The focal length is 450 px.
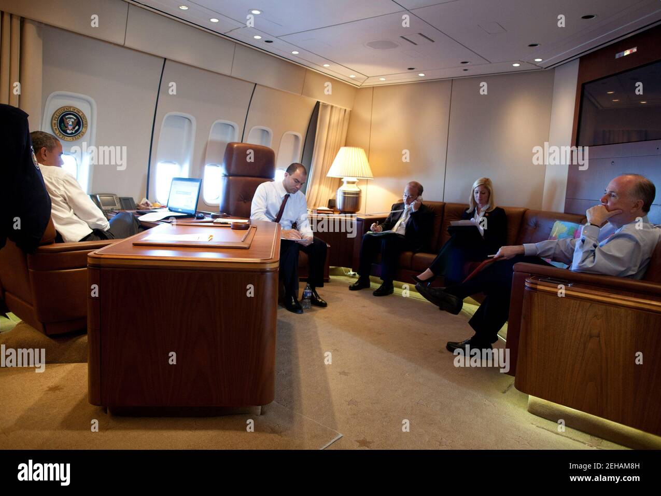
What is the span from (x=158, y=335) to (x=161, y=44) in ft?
12.0

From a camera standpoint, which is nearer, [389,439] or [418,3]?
[389,439]

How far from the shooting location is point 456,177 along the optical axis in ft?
20.1

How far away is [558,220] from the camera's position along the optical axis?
4.47 meters

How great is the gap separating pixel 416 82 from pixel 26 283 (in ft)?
17.6

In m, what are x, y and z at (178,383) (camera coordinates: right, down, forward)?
(-0.70, 0.63, 2.10)

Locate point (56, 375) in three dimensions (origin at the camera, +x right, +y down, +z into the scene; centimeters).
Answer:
(-158, 73, 262)

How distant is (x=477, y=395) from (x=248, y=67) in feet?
14.8

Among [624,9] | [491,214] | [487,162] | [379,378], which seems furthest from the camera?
[487,162]

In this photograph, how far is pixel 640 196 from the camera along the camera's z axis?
2.47m

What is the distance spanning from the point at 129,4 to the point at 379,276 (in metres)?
3.70

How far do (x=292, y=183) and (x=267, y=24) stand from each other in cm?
159

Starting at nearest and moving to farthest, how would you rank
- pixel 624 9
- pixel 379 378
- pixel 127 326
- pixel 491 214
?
pixel 127 326 < pixel 379 378 < pixel 624 9 < pixel 491 214

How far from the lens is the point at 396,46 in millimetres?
4870

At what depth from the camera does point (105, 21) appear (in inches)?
162

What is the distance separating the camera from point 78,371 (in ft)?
8.79

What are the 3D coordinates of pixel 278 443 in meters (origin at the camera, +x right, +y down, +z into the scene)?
(-0.23, 0.88, 2.04)

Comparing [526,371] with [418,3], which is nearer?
[526,371]

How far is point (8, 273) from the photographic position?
3.08 metres

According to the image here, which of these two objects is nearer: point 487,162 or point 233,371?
point 233,371

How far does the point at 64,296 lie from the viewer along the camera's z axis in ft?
9.35

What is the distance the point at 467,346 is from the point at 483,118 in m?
3.61

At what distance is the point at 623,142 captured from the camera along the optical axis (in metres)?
4.24
